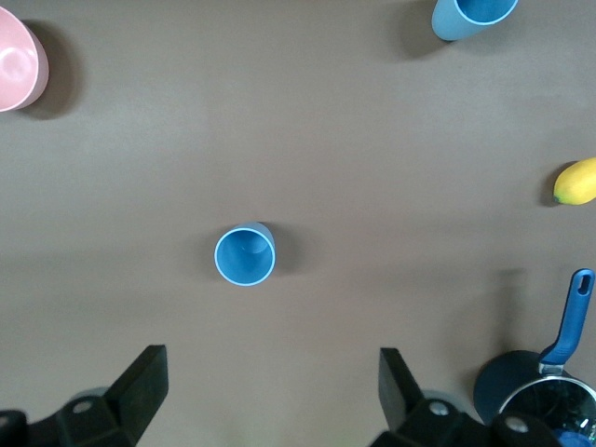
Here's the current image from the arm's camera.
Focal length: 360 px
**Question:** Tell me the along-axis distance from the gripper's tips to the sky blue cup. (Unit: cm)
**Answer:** Approx. 39.8 cm

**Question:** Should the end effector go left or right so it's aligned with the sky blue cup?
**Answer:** Left

